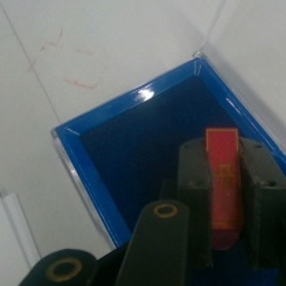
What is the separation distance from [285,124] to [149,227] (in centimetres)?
11.6

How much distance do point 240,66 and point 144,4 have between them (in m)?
0.078

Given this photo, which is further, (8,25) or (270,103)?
(8,25)

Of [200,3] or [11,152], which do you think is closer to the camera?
[11,152]

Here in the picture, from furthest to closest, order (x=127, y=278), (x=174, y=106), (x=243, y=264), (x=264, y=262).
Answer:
(x=174, y=106) > (x=243, y=264) > (x=264, y=262) > (x=127, y=278)

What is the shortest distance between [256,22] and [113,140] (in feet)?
0.402

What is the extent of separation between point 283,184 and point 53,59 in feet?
0.514

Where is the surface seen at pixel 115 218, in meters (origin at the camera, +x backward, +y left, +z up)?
(-0.125, 0.011, -0.031)

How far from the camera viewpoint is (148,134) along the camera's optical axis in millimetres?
140

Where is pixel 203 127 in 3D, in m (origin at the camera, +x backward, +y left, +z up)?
(-0.138, -0.029, 0.007)

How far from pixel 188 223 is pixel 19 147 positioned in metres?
0.122

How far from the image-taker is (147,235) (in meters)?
0.063

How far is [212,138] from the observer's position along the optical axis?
10.1 cm

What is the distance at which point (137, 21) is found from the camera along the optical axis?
0.194 meters

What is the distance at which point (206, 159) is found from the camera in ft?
0.299

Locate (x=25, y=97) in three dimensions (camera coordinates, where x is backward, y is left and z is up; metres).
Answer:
(-0.177, 0.063, 0.025)

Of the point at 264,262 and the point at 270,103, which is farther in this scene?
the point at 270,103

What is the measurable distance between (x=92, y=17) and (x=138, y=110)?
0.089 meters

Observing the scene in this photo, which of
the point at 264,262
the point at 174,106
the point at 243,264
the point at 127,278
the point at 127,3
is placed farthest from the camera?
the point at 127,3

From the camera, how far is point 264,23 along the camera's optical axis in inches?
7.13

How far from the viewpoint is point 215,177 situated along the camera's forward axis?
3.59 inches

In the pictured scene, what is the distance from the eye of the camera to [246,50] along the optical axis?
0.570 feet

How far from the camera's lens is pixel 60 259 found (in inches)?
2.49
